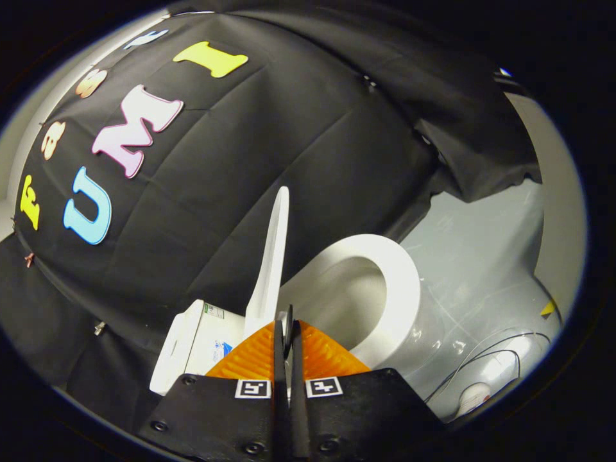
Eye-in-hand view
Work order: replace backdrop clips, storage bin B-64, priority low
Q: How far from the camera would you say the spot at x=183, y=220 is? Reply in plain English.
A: The spot at x=183, y=220 sits 65.0 centimetres from the camera.
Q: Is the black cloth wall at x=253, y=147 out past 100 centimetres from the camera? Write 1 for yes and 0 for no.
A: 0
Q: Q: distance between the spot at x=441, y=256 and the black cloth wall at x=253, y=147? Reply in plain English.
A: The distance separating the spot at x=441, y=256 and the black cloth wall at x=253, y=147 is roughly 77.0 centimetres.
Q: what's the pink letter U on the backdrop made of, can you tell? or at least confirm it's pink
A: The U is light blue, not pink.
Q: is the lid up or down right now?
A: The lid is up.
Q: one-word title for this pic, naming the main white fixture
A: Toilet
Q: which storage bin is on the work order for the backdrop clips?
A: B-64
